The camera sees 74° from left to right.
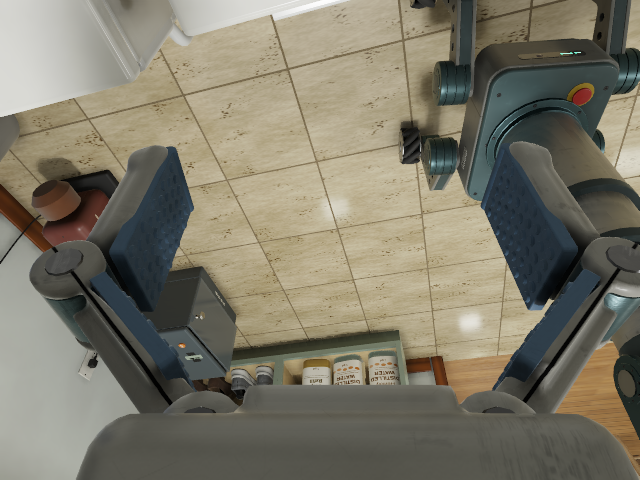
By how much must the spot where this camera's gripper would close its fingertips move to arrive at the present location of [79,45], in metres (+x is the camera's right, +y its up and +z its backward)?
(-0.177, 0.118, -0.165)

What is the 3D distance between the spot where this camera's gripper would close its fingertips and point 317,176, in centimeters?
131.6

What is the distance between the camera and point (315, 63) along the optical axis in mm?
1159

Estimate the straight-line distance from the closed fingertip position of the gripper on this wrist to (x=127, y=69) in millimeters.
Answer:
256

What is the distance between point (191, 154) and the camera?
4.513 feet

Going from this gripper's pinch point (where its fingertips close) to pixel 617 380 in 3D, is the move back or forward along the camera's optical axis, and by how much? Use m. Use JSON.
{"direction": "forward", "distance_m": 0.398}

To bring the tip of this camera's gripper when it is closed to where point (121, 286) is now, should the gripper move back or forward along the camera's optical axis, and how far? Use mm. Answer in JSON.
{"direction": "back", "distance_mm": 25}

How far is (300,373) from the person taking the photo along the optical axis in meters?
2.203

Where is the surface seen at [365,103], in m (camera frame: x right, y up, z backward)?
(0.134, 0.403, -1.243)

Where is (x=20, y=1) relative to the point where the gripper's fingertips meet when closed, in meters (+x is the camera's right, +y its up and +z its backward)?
(-0.204, 0.138, -0.145)

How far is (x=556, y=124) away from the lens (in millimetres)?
773

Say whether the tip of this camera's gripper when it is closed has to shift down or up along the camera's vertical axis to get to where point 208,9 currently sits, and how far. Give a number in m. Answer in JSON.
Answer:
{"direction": "up", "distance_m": 0.134}

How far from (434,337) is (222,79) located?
5.305 feet

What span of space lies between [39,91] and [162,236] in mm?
292

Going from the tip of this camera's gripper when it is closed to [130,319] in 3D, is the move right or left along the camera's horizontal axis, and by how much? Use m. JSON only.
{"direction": "left", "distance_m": 0.043}

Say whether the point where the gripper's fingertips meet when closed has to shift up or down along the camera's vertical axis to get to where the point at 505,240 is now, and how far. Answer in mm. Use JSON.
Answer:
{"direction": "down", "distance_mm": 21}

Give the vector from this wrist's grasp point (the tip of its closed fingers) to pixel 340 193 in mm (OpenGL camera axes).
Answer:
(67, 144, -1354)

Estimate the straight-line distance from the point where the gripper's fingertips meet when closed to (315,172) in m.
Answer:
1.306

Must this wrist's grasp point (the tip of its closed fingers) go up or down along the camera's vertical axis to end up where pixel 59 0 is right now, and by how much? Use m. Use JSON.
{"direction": "up", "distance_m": 0.138}

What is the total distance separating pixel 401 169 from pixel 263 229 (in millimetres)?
567
